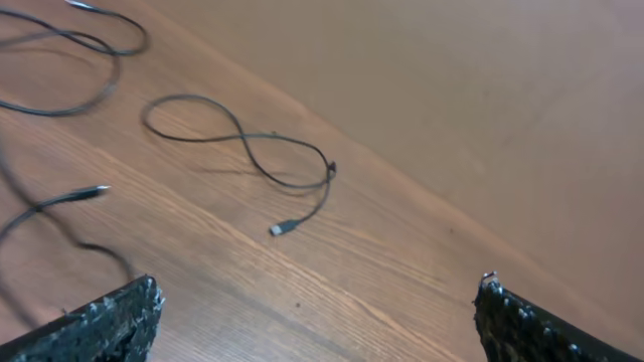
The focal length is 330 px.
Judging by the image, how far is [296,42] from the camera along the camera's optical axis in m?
0.632

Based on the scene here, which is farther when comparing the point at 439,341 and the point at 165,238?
the point at 439,341

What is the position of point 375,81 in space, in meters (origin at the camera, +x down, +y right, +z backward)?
(-0.196, 0.103, -0.641)

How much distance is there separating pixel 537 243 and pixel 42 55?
3.223 ft

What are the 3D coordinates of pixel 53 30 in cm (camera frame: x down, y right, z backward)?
(-21.5, -38.3, -46.0)

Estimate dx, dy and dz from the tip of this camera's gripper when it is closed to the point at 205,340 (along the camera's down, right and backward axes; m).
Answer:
(0.112, -0.107, -0.202)

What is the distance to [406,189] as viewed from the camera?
677mm

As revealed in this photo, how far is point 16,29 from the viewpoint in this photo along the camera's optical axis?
425 mm

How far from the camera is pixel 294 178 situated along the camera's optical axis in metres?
0.515

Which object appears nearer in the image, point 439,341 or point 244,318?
point 244,318

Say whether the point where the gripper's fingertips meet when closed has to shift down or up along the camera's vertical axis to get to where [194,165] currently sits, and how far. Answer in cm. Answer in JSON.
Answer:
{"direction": "up", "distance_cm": 5.5}

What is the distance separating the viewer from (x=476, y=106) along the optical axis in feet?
2.052

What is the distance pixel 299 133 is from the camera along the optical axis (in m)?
0.610

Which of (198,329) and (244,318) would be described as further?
(244,318)

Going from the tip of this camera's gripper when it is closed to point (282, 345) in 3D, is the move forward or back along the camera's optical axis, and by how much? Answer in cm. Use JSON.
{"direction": "forward", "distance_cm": 23.5}

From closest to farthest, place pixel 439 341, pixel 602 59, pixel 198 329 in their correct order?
pixel 198 329 → pixel 439 341 → pixel 602 59

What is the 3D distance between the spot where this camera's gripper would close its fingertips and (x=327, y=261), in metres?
0.348

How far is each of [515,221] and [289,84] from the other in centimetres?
59.2

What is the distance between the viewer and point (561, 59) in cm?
55.6

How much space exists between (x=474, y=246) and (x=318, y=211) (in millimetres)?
375

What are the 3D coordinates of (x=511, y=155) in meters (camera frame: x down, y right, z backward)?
(-0.054, 0.384, -0.663)

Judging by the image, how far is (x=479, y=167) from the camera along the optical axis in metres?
0.691

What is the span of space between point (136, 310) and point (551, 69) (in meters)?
0.698

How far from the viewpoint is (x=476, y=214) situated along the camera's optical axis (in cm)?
75.4

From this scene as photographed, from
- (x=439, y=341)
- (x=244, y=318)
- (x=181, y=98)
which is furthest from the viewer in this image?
(x=181, y=98)

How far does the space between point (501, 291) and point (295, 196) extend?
0.415 metres

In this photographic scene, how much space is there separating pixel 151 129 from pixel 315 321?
32.1cm
